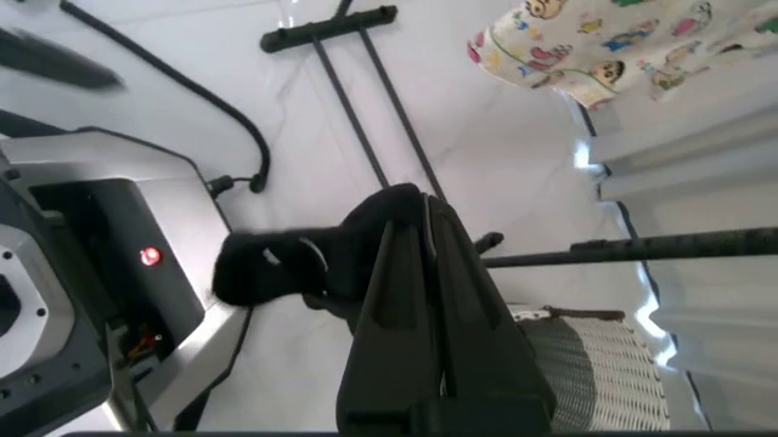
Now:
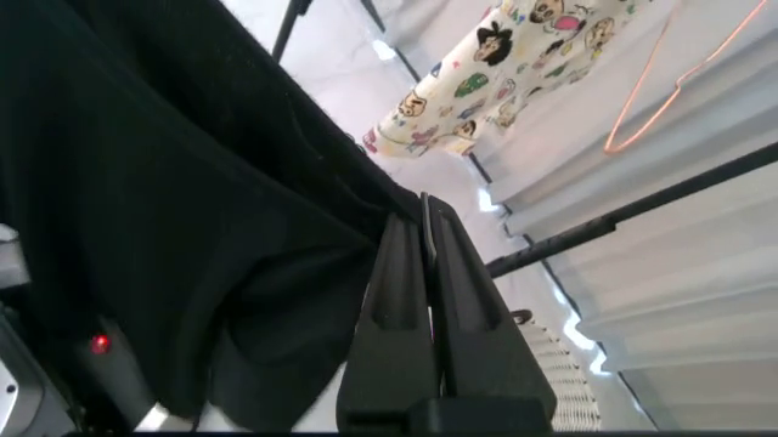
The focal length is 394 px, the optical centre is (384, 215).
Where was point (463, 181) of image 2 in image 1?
[564, 127]
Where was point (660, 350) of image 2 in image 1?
[749, 364]
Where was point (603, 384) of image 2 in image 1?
[667, 379]
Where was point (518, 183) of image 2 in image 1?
[630, 143]
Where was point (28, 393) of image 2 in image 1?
[59, 322]
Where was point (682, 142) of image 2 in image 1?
out of view
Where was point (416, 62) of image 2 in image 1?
out of view
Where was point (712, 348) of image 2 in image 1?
out of view
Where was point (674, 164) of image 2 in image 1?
out of view
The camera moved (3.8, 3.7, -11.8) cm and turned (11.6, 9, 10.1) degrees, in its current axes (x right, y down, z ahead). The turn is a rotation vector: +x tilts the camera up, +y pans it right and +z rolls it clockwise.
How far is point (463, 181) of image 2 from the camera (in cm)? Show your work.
Match in image 1: (564, 127)
Lens distortion: small
With the camera's turn undone = (564, 127) rotated by (-11.6, -9, -10.1) degrees = (480, 188)
Parallax in x = 480 - 463 = 17 px
Pixels from centre = 480 - 384 = 96 px
Depth = (focal length * move right - pixels from centre * move ahead) / parallax = (394 * 3.8 - 96 * (-11.8)) / 17 = (1497.2 - (-1132.8)) / 17 = 2630 / 17 = 154.7 cm
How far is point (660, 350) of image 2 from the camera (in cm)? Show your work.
Match in image 1: (749, 364)
Lens distortion: too large to triangulate
Estimated depth ≈ 139.4 cm
